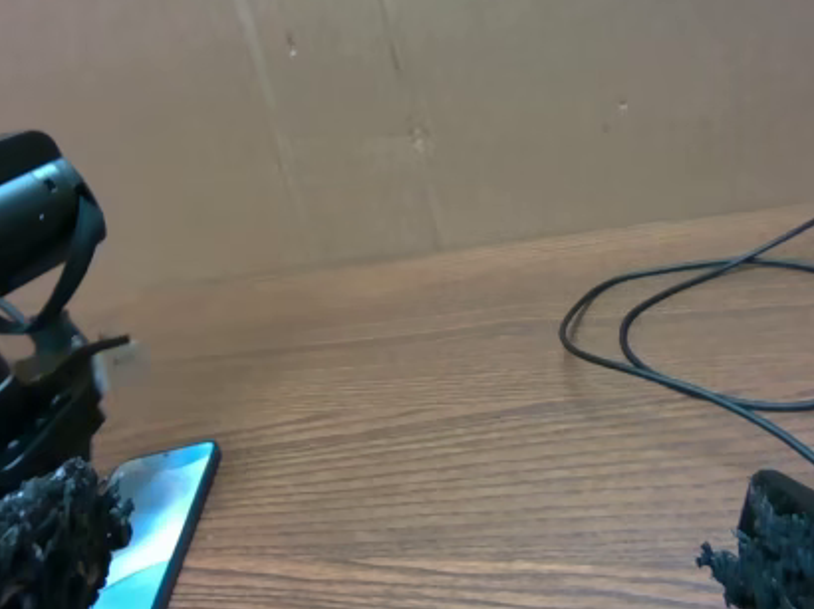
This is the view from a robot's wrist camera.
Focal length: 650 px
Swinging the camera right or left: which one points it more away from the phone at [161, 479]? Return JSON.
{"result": "right"}
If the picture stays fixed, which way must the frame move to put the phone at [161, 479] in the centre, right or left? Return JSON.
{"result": "left"}
